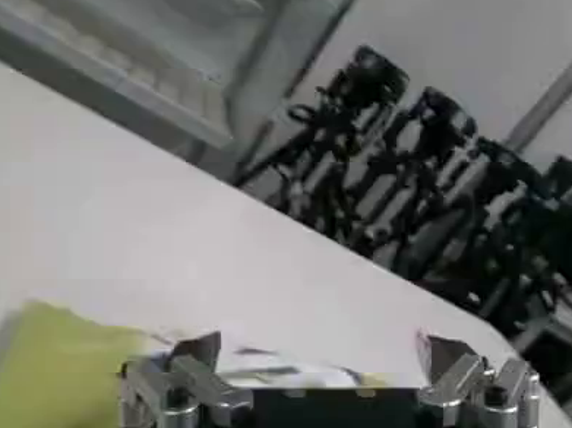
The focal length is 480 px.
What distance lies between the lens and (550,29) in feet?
5.590

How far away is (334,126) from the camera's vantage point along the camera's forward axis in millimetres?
1205

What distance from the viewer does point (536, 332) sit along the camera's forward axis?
153.1cm

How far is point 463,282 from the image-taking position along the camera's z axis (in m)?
1.396

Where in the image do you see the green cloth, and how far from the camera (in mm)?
[43,406], 227 mm

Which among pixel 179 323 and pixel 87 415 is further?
pixel 179 323

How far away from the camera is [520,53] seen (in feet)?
5.661

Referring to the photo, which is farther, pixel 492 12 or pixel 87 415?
pixel 492 12

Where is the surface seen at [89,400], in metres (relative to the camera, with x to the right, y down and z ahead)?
(-0.100, 0.096, 0.244)

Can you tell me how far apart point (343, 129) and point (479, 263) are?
1.969ft

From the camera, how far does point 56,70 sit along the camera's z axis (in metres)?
1.206

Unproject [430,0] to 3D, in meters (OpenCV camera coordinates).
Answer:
(0.468, -0.690, 1.569)

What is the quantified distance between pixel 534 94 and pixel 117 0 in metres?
1.486

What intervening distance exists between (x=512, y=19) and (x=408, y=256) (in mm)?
902

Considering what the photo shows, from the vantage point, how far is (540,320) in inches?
59.53

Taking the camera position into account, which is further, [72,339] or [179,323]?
[179,323]

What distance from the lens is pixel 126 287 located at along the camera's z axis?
0.341 metres

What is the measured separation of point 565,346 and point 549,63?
103.2 cm
